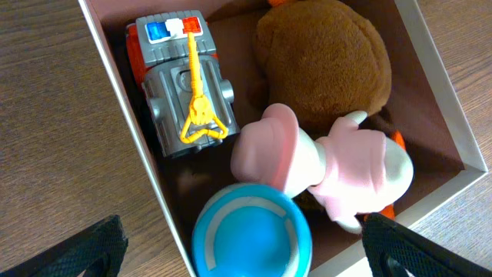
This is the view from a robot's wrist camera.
Question: How far is the pink duck toy located at column 352, row 168 away from the blue toy located at column 251, row 234? Tell me briefly.
Answer: I get 7.3 cm.

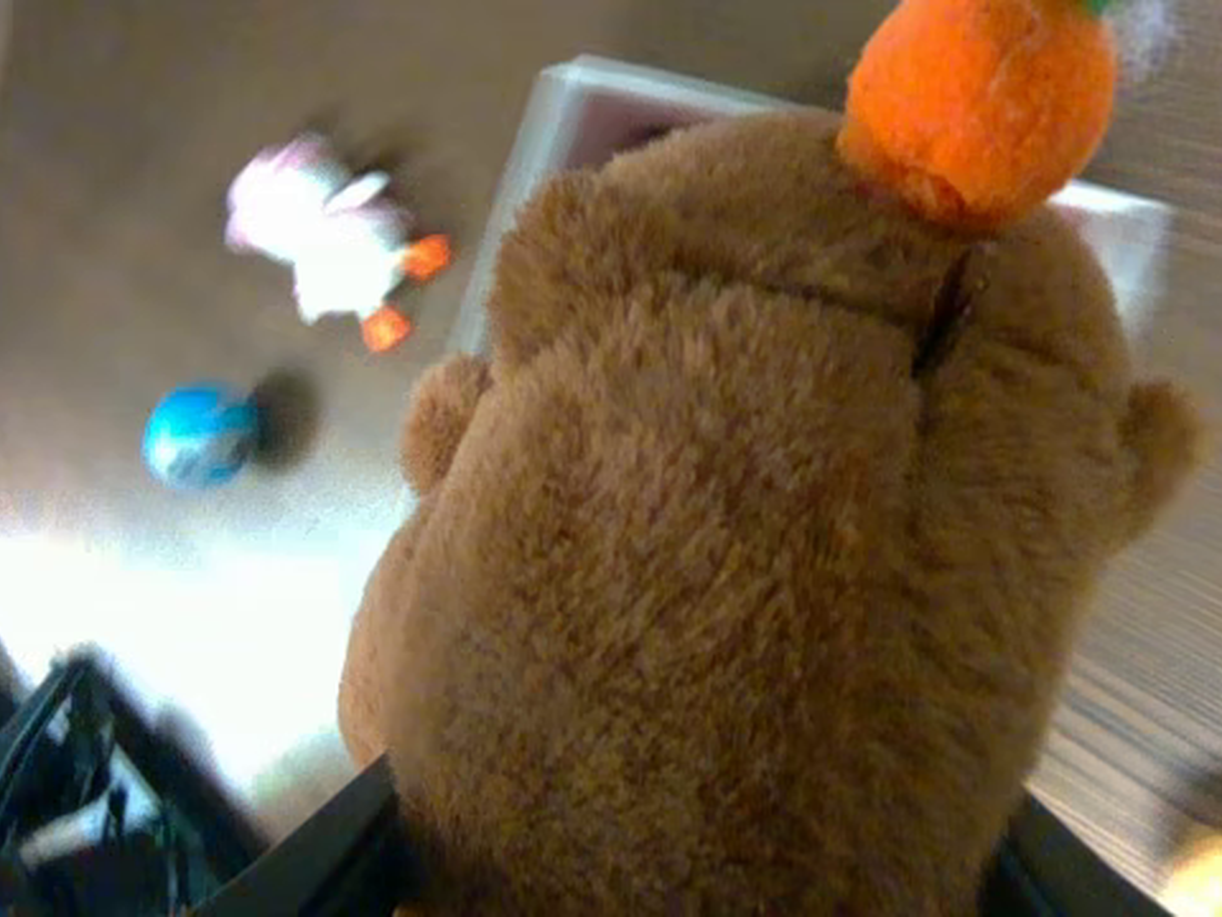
Question: How far is the pink duck toy located at column 316, row 217 away from the blue toy located at column 202, row 421? Tell me briefly.
Answer: I get 13.7 cm.

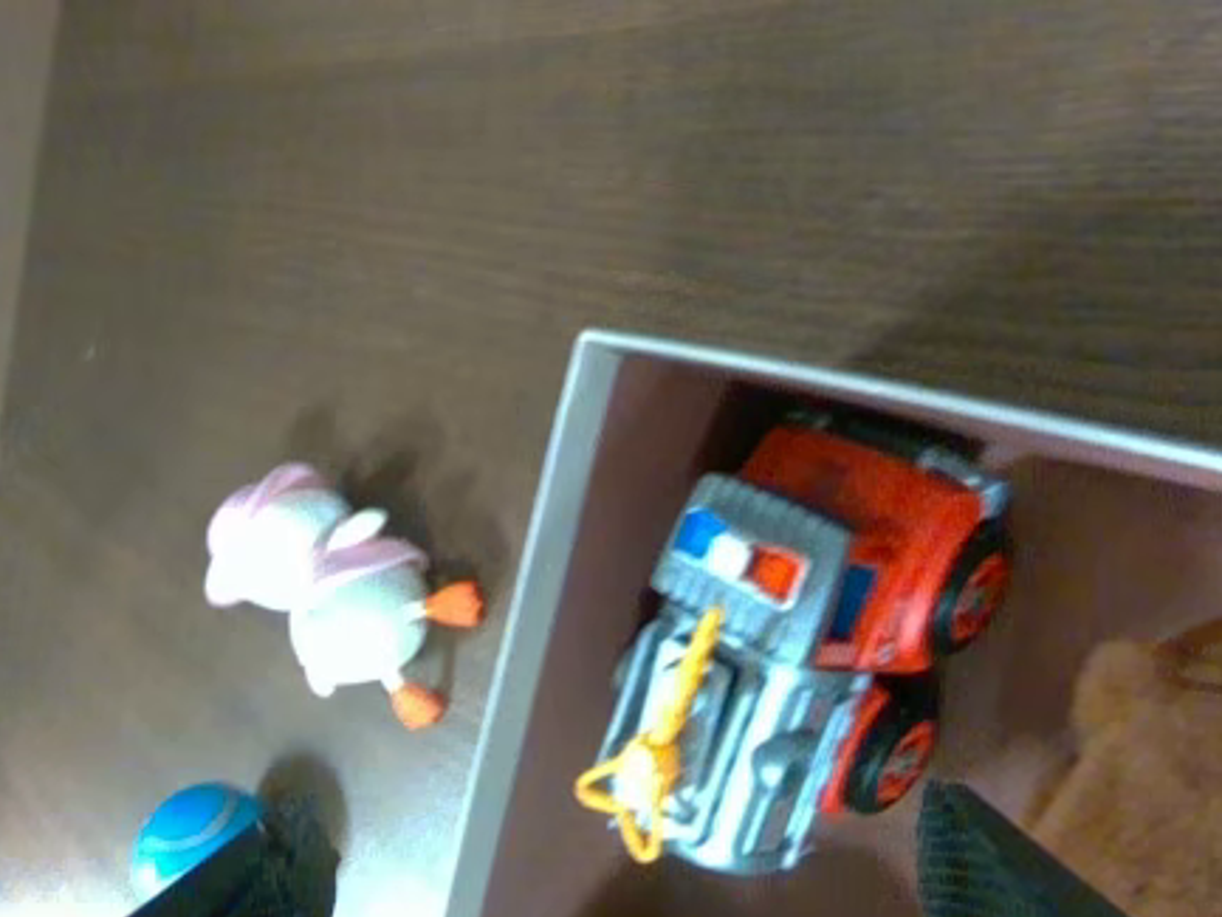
Question: How far is the blue toy located at column 207, row 814 away from the pink duck toy located at column 309, row 562? Tell me briefly.
Answer: I get 13.2 cm.

